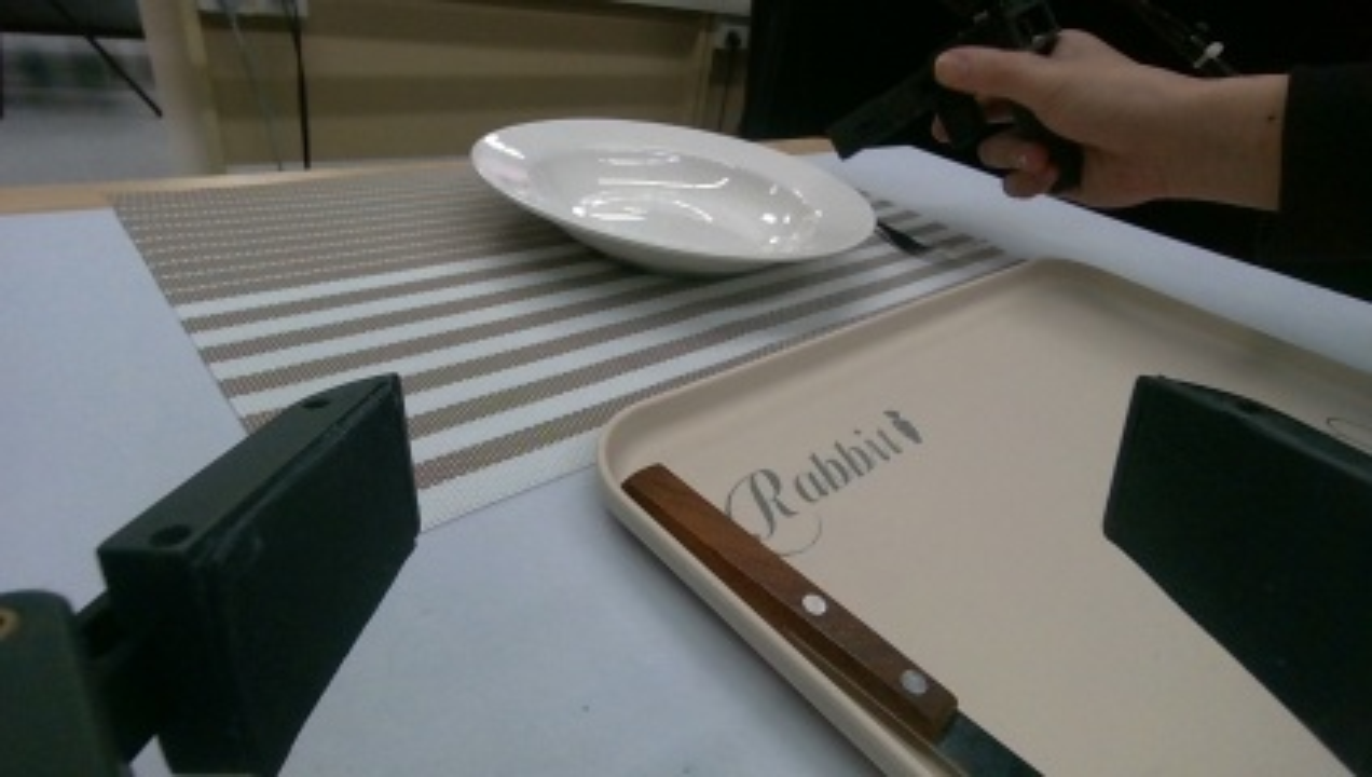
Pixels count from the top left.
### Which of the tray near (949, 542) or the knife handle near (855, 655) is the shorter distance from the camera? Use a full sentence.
Of the tray near (949, 542) and the knife handle near (855, 655), nearest the camera position is the knife handle.

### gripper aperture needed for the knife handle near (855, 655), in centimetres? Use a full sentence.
A grasp on the knife handle near (855, 655) requires a jaw opening of about 1.3 cm.

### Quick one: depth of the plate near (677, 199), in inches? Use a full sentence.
In this image, the depth of the plate near (677, 199) is roughly 16.9 in.

